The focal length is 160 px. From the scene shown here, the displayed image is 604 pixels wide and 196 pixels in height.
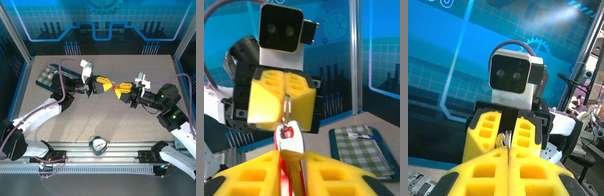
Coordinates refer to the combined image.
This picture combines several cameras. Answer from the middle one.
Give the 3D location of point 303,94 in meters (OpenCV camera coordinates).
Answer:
(0.001, -0.003, 0.112)

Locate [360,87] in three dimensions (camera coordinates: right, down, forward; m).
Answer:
(0.334, -0.062, 0.942)

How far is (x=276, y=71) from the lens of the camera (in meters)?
0.149

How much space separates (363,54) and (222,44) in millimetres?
690

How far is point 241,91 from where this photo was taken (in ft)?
0.557

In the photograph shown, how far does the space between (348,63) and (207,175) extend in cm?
81.7

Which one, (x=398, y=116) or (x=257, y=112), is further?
(x=398, y=116)

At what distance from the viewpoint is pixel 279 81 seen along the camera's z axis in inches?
4.94

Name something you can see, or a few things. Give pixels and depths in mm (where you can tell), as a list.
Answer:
- silver-headed key [291,137]: 89 mm
- red tag [282,175]
- ring [287,106]

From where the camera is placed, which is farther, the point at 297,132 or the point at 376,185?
the point at 297,132

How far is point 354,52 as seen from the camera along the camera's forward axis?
0.874 m

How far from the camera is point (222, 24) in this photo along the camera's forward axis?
61.4 cm

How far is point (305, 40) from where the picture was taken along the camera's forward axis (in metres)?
0.170

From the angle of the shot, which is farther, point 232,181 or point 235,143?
point 235,143

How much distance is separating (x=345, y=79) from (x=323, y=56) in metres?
0.198

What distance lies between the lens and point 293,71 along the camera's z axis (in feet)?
0.534

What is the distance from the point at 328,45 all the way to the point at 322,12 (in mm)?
158

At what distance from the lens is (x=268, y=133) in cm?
83.9
